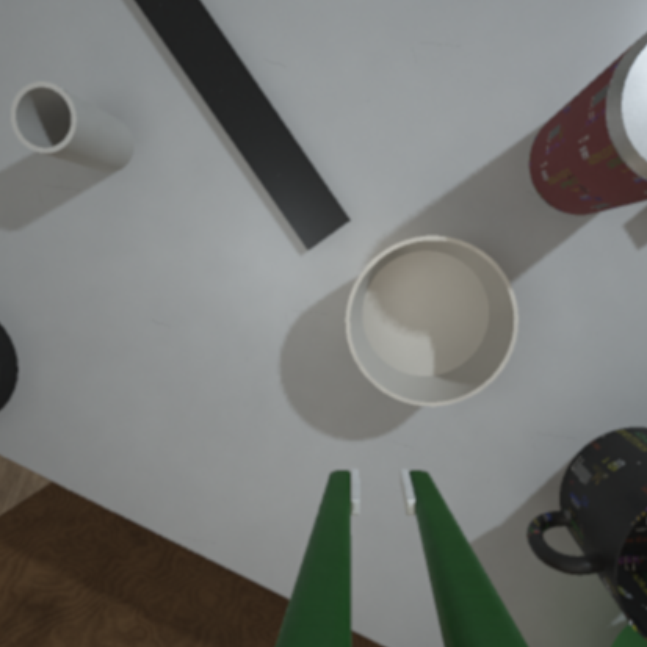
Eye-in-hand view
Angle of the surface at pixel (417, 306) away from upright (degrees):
90
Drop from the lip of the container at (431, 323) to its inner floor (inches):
1.9
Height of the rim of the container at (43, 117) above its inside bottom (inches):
2.1
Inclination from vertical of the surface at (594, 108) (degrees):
0
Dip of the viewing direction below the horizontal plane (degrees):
80
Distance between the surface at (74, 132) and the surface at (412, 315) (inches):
8.7
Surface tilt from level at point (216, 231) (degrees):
0
